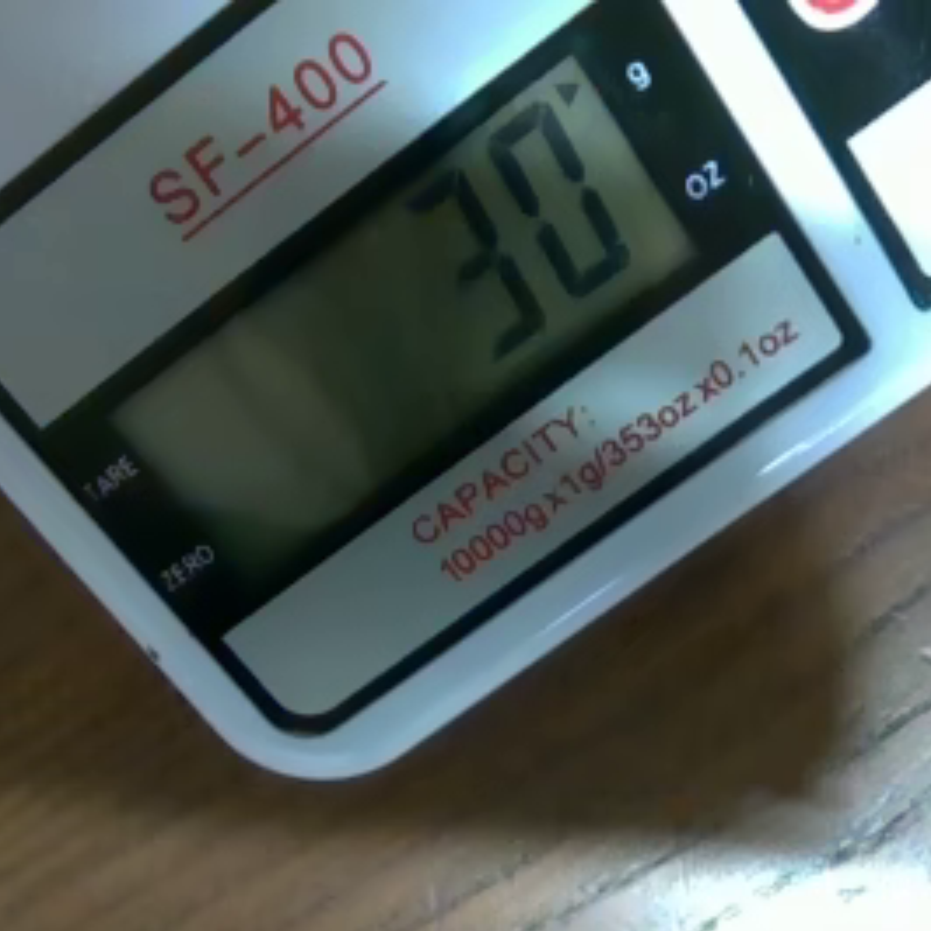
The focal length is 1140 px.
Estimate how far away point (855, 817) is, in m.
0.13
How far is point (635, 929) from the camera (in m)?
0.13
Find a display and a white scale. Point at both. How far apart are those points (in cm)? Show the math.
Display: pixel (330, 386), depth ≈ 10.3 cm
White scale: pixel (386, 295), depth ≈ 10.1 cm
Gap across the image ≈ 0.9 cm
Depth gap = 10.3 - 10.1 = 0.2 cm
Straight-line distance = sqrt(gap across the image^2 + depth gap^2) = sqrt(0.9^2 + 0.2^2) = 0.9 cm
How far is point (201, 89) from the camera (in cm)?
9.5
